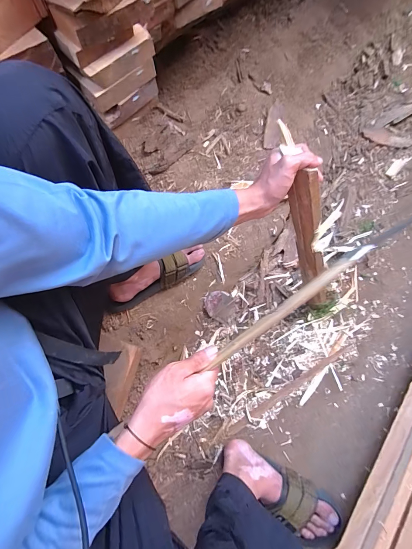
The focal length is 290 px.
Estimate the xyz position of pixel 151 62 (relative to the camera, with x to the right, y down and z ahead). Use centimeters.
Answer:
(-9.1, -35.5, 48.6)

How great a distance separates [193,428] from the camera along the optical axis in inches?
28.81

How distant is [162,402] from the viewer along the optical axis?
0.34 metres

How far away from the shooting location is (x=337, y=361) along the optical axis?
72.5 cm

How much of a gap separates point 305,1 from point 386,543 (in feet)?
4.61

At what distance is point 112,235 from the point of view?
31.2 centimetres

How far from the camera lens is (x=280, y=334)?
78.8cm

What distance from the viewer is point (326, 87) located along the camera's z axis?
948 mm

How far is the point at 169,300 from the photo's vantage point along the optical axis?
2.349 ft

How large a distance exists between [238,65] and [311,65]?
0.26 meters

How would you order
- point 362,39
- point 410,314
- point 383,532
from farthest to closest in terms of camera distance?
point 362,39 → point 410,314 → point 383,532

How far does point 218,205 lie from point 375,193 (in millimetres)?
725

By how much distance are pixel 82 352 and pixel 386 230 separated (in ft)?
2.82

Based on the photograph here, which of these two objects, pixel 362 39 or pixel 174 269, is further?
pixel 362 39

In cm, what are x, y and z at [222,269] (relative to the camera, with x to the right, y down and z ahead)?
(4.2, -1.3, 75.1)

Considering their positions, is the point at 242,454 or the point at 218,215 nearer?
the point at 218,215

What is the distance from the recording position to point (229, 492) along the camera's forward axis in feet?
1.70

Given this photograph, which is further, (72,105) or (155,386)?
(155,386)

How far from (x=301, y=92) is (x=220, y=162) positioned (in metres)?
0.39

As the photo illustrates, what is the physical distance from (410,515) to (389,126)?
3.379 feet

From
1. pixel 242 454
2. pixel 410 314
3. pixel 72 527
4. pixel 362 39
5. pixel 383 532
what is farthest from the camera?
pixel 362 39

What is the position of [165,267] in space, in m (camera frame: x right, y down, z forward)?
(-0.092, -0.016, 0.658)

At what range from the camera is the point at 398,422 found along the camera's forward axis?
56.4 centimetres
